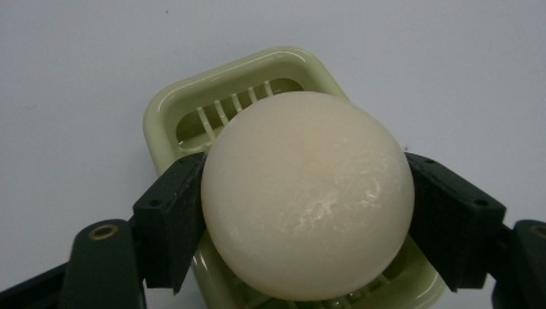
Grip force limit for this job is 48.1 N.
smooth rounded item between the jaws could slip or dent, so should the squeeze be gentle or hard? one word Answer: Gentle
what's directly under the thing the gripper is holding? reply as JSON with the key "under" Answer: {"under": "pale green slatted dish"}
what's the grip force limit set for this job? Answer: The grip force limit is 48.1 N.
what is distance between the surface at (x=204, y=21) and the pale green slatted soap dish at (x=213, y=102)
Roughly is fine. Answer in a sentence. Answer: As the crow flies, the surface at (x=204, y=21) to the pale green slatted soap dish at (x=213, y=102) is 8 cm.
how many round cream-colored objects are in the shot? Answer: There is one round cream-colored object.
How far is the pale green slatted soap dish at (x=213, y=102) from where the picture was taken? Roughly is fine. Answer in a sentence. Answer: From the lens, the pale green slatted soap dish at (x=213, y=102) is about 13 cm away.
